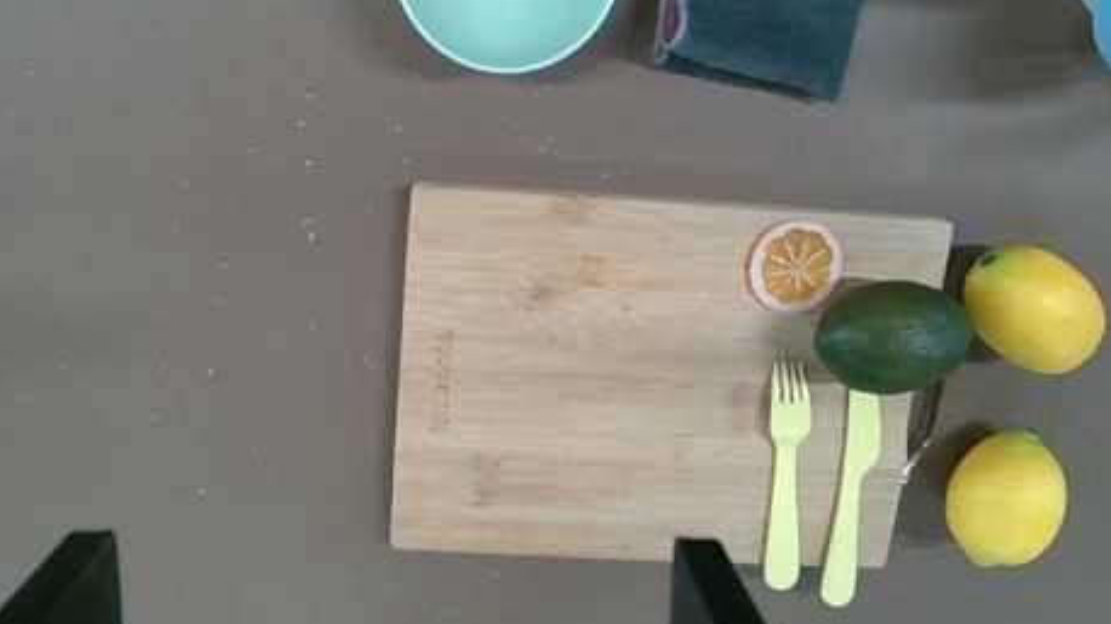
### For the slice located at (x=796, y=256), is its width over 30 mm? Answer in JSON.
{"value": true}

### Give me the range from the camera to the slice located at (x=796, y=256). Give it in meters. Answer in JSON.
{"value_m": 0.562}

